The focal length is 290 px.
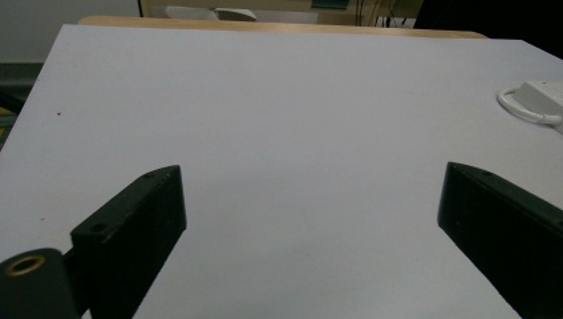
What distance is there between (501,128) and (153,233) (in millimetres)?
370

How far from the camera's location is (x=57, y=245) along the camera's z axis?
15.5 cm

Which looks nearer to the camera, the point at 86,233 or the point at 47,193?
the point at 86,233

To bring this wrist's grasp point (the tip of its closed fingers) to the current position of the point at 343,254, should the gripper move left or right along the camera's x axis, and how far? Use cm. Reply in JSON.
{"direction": "right", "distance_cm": 2.8}

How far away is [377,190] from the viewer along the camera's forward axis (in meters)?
0.219

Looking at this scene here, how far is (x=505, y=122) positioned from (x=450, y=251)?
0.224 m

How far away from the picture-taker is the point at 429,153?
10.35 inches

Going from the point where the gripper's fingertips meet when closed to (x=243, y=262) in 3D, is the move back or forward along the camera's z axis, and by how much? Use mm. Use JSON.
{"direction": "forward", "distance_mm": 49}

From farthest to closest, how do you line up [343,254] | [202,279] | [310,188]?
1. [310,188]
2. [343,254]
3. [202,279]

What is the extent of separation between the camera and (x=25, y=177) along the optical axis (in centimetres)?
18.3

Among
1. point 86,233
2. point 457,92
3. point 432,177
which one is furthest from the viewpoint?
point 457,92

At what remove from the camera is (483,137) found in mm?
297

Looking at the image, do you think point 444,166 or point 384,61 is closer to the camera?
point 444,166

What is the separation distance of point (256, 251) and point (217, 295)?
0.032m

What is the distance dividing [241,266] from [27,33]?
1445 millimetres

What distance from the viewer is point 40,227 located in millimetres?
160

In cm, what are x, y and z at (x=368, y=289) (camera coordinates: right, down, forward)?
(4.9, 7.3, 16.2)

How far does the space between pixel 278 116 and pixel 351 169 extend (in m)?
0.086

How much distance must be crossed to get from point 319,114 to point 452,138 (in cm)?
13.5

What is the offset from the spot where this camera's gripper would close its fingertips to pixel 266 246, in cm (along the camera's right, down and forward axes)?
(-1.9, 4.4, 5.9)

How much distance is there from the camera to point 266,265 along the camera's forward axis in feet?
0.536

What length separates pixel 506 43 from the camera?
56.3 centimetres

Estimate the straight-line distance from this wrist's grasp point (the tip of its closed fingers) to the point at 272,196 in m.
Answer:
0.091

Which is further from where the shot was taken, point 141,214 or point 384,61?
point 384,61

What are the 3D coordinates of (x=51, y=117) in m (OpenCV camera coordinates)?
(-0.183, -0.033, 0.227)

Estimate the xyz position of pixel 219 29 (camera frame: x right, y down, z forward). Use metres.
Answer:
(-0.087, -0.182, 0.402)

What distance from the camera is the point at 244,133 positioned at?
0.245 m
